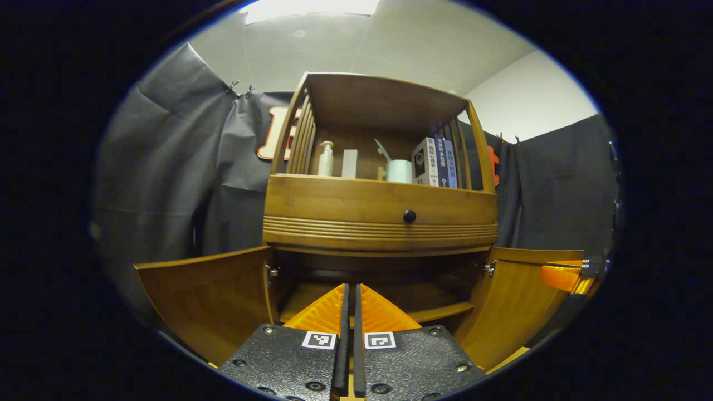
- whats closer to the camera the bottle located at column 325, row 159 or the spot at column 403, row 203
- Pretty sure it's the spot at column 403, row 203.
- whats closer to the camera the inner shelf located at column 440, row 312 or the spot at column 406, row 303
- Pretty sure it's the inner shelf located at column 440, row 312.
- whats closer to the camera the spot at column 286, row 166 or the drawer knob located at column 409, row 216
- Pretty sure it's the drawer knob located at column 409, row 216.
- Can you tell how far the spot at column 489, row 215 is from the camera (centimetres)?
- Roughly 33.9 centimetres.
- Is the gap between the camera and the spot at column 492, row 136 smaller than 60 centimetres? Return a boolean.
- False
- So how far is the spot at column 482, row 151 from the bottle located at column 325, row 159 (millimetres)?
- They're about 500 millimetres apart.
